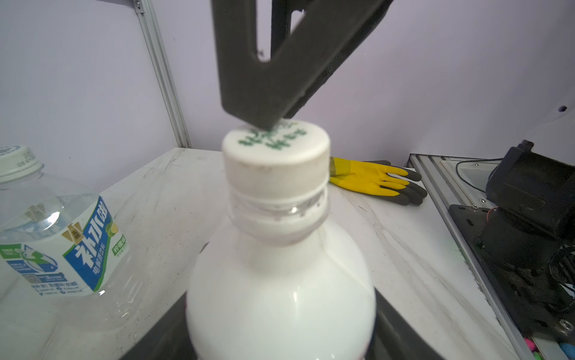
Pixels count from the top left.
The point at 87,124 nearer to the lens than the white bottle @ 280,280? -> No
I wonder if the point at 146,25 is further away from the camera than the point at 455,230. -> Yes
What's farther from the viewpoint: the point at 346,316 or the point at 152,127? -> point at 152,127
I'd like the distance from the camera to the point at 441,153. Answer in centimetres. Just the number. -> 54.9
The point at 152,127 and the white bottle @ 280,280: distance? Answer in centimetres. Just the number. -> 69.6
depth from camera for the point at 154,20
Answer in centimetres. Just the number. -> 55.0
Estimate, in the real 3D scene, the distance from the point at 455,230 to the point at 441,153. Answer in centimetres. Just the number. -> 29.7
